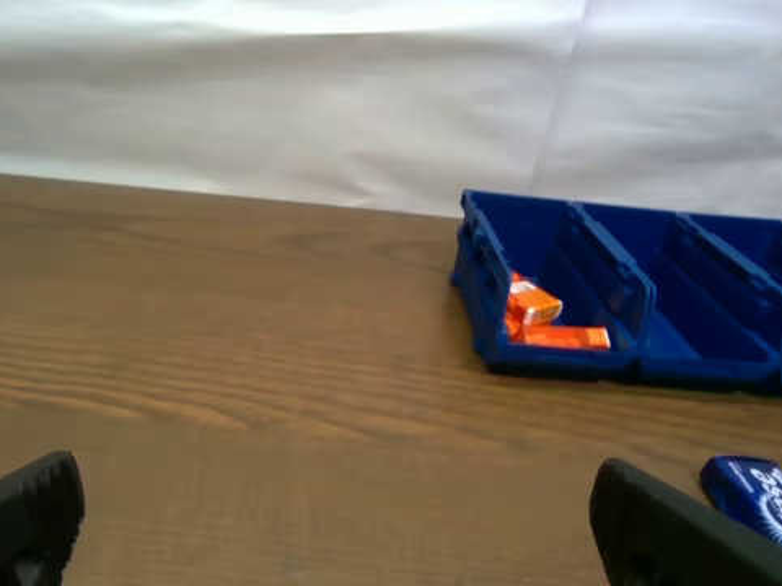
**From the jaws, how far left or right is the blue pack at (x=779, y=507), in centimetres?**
22.7 centimetres to the right to line up with the blue pack at (x=779, y=507).

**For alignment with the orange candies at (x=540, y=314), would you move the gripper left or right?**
right

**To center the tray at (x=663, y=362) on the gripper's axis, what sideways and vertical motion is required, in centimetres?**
Aligning the claw with the tray at (x=663, y=362) in the tool frame takes 21.6 centimetres to the right and 12.8 centimetres down.

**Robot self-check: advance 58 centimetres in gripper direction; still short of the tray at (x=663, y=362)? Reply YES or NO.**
NO

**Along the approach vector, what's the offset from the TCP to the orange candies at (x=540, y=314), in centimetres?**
29.0 centimetres from the fingertips.

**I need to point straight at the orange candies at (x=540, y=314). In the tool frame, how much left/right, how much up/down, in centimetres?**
To center the orange candies at (x=540, y=314) on the tool axis, the gripper moves 14.4 centimetres to the right and 11.9 centimetres down.

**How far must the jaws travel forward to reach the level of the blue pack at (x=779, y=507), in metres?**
0.138 metres from the fingertips.

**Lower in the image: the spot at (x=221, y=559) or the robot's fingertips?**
The spot at (x=221, y=559) is lower in the image.

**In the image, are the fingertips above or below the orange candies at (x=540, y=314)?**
In the image, the fingertips are below the orange candies at (x=540, y=314).

